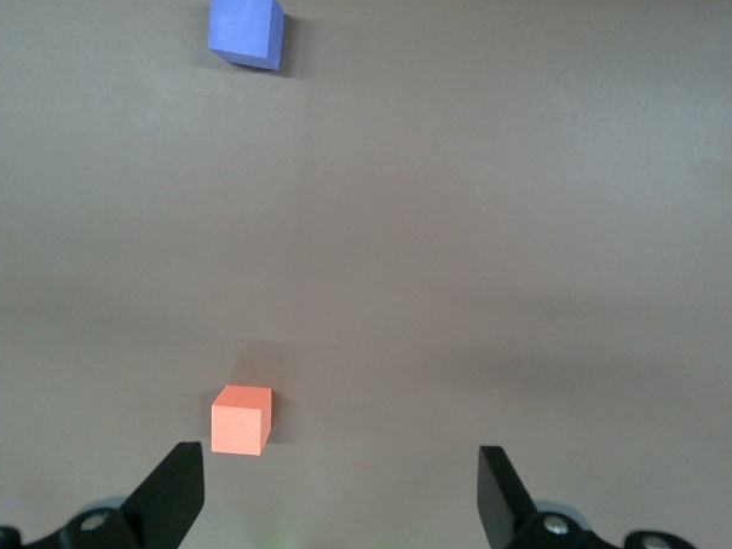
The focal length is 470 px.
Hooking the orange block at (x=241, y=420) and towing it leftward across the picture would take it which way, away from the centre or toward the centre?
away from the centre
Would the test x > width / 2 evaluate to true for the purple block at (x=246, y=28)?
no
